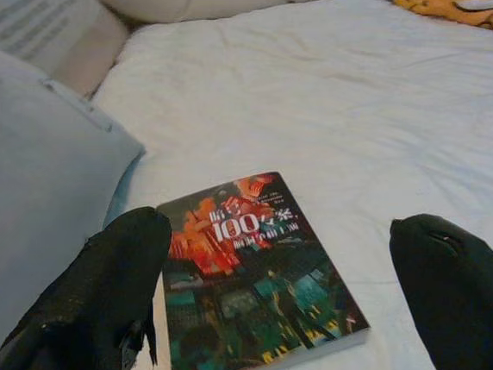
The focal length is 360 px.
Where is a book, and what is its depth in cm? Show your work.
Position in the image: (258, 297)
Edge pixels: (165, 299), (326, 254)
Size in the image = √((326 - 165)² + (299 - 254)²) = 167 px
True size ≈ 14.5 cm
Distance = focal length · true size / size in the image = 360 · 14.5 / 167 = 31.3 cm
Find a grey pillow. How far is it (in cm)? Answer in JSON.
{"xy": [53, 157], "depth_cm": 30.1}
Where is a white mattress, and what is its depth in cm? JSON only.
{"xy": [386, 111], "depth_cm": 53.1}
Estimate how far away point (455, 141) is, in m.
0.456
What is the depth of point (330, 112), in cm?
54.5
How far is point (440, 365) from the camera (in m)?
0.077
